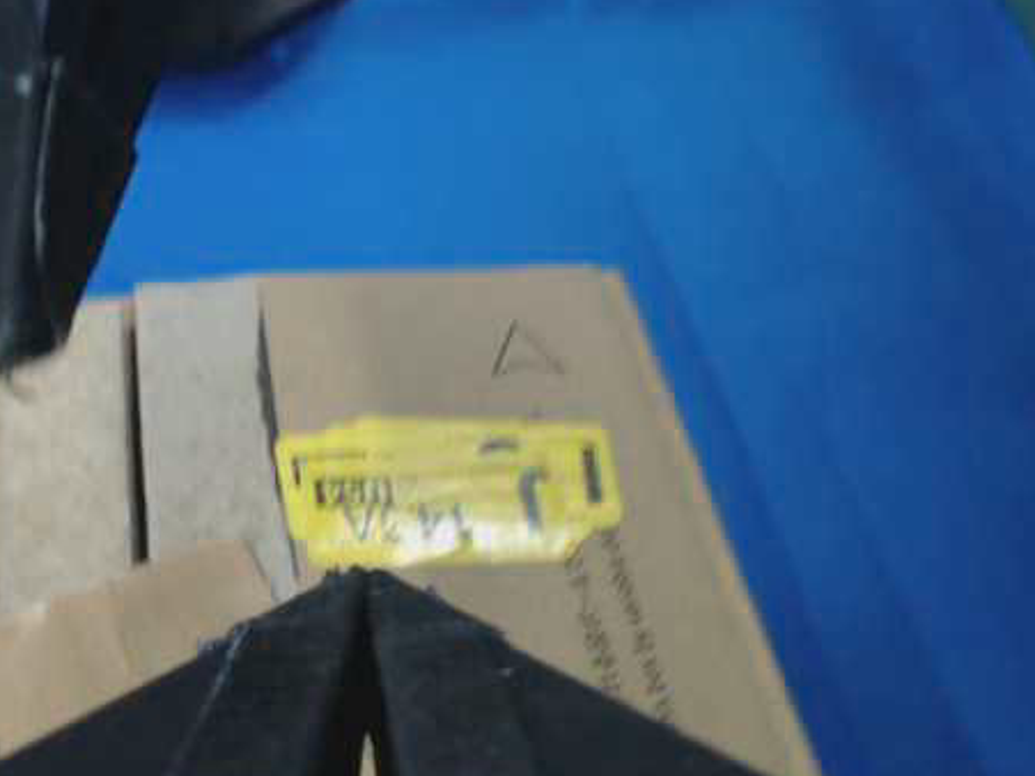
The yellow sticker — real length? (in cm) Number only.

6.0

